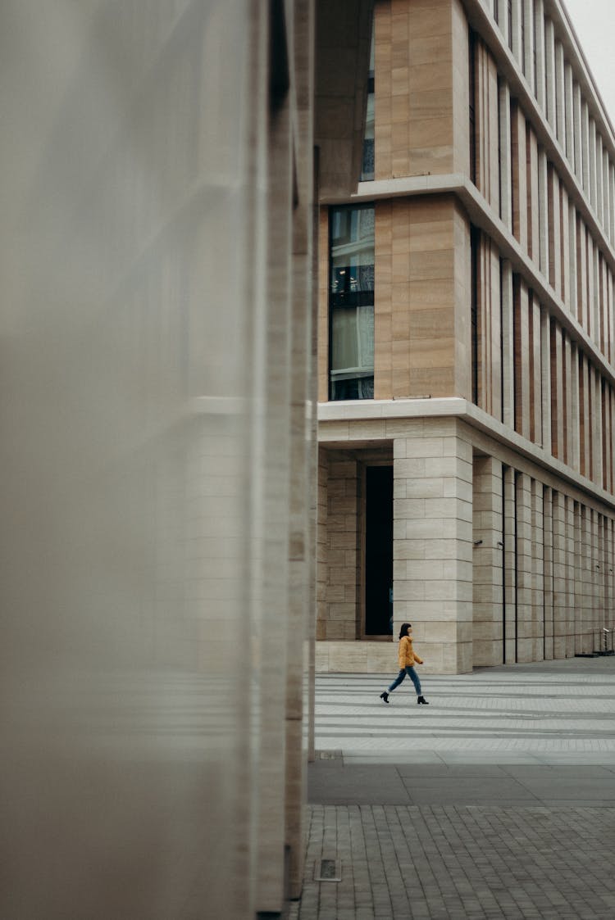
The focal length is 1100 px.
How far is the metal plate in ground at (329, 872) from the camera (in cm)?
718.9
